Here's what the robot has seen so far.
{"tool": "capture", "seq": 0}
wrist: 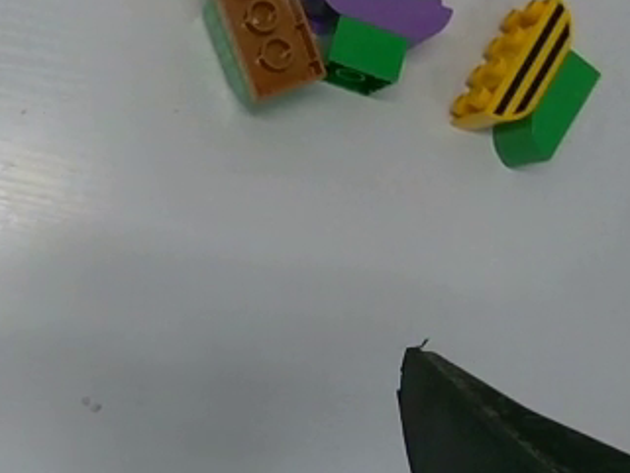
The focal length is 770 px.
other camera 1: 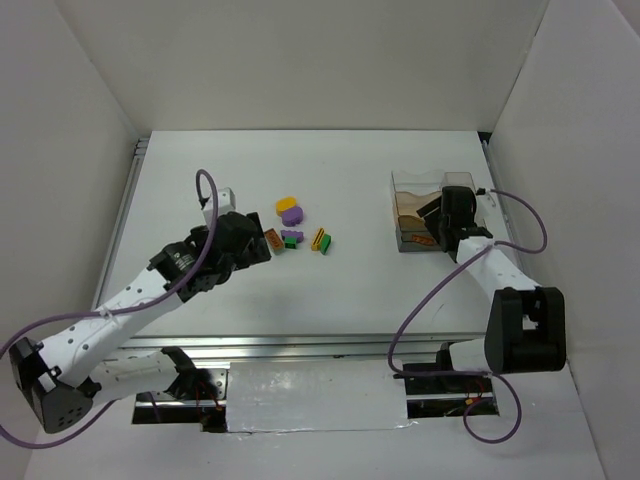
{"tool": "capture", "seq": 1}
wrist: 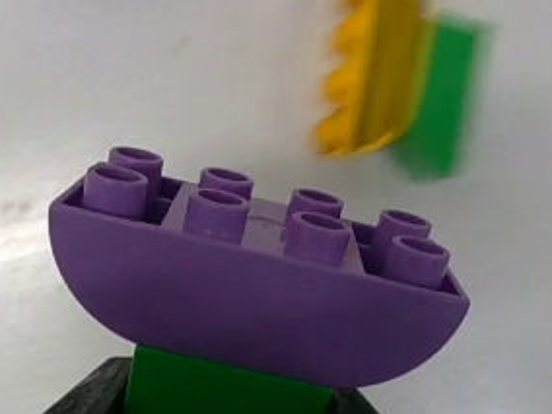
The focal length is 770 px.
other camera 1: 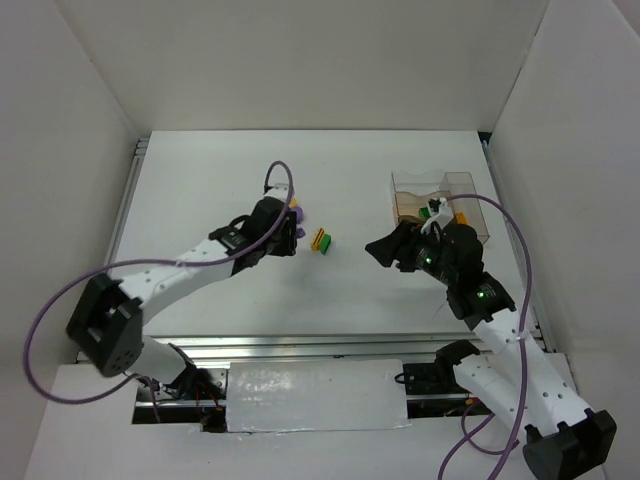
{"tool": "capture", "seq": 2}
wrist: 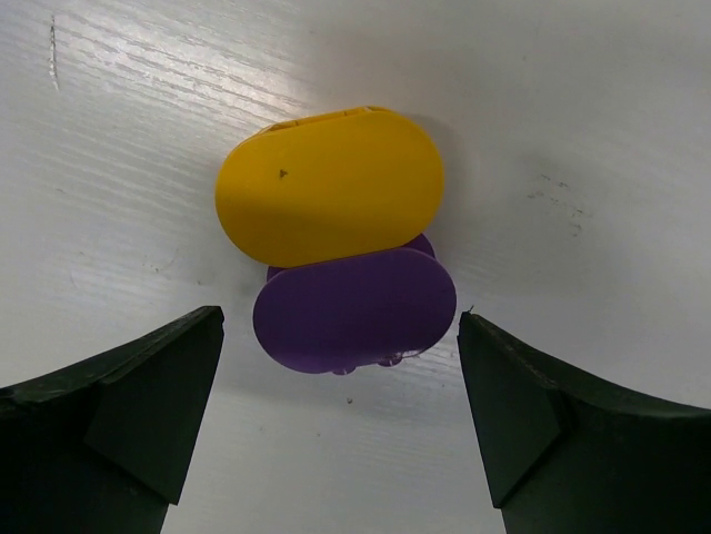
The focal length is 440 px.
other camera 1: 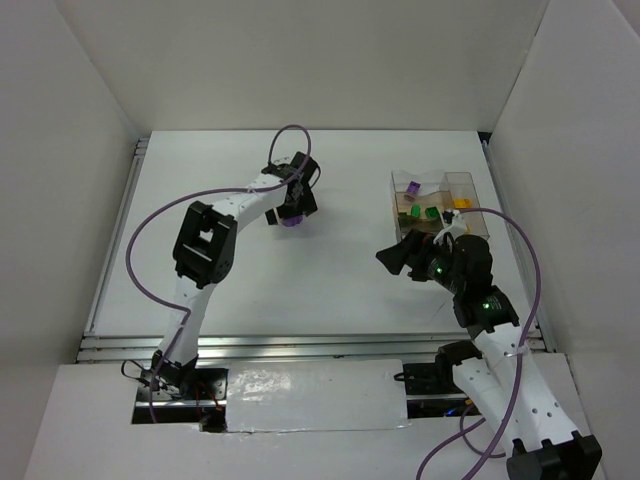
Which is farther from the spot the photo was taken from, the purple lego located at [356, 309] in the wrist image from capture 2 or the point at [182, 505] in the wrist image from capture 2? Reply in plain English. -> I'd go with the point at [182, 505] in the wrist image from capture 2.
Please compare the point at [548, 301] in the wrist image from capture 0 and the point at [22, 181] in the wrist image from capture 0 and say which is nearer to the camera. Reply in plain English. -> Pretty sure it's the point at [22, 181] in the wrist image from capture 0.
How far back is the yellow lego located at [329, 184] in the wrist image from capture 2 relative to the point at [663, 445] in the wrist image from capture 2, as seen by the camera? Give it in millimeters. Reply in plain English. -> The gap is 70 millimeters.
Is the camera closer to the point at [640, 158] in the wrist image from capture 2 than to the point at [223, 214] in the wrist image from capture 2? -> no
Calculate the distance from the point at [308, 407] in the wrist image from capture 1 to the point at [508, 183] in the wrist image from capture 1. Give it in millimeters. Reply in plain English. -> It's about 184 millimeters.
